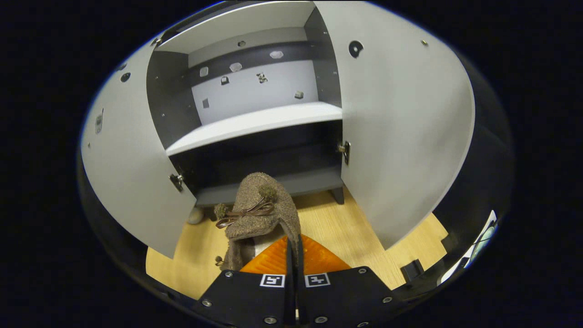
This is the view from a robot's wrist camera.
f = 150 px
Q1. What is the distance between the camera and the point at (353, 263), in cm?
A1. 27.3

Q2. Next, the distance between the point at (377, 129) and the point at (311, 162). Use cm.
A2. 30.8

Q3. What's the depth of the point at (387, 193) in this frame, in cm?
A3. 19.9

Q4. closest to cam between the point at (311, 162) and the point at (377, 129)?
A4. point at (377, 129)

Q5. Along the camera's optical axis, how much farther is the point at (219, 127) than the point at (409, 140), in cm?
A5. 26.0

